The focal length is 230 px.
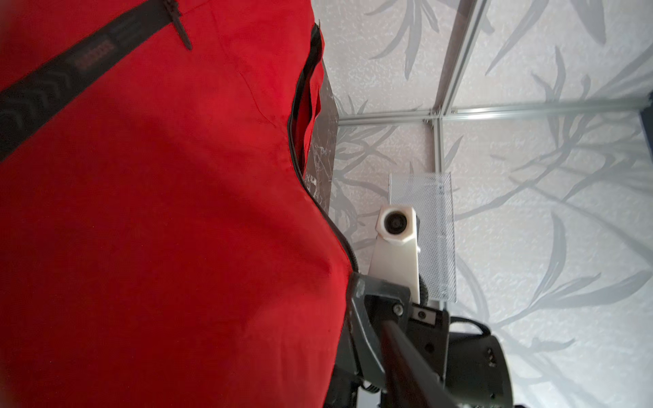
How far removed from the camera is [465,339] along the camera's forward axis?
223 millimetres

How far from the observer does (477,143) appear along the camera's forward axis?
0.806 m

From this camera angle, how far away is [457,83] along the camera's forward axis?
702 mm

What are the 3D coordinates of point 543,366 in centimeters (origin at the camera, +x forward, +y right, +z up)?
(60.0, 57.2, -40.1)

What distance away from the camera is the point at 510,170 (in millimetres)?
756

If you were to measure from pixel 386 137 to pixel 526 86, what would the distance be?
1.445ft

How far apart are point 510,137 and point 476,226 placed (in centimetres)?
32.3

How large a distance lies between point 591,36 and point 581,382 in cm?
80.7

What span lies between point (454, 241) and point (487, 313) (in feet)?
0.676

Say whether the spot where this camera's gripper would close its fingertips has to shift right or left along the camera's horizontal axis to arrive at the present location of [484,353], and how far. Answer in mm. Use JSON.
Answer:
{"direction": "right", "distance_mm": 146}

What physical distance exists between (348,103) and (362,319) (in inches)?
33.67

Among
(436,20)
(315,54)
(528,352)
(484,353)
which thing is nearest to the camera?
(484,353)

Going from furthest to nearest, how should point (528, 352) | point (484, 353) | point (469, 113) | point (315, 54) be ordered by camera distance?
point (469, 113)
point (528, 352)
point (315, 54)
point (484, 353)

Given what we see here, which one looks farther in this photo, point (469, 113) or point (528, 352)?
point (469, 113)

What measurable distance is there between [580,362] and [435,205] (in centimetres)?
50.4

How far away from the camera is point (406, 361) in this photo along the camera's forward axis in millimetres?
71

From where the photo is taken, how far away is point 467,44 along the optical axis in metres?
0.585

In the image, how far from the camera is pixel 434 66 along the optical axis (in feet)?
2.269

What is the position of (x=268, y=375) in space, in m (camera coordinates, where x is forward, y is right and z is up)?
(0.077, -0.019, -0.054)

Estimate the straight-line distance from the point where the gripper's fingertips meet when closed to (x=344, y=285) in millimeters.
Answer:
36

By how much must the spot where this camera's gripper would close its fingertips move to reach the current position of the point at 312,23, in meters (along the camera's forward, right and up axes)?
(0.293, -0.021, 0.334)

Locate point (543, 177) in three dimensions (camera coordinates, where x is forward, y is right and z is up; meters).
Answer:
(0.727, 0.693, 0.075)

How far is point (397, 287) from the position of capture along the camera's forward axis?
167mm

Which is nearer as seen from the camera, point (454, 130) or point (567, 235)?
point (567, 235)

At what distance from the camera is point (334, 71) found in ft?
2.457

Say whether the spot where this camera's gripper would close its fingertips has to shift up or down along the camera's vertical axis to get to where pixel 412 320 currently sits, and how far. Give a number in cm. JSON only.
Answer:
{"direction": "down", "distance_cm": 3.6}
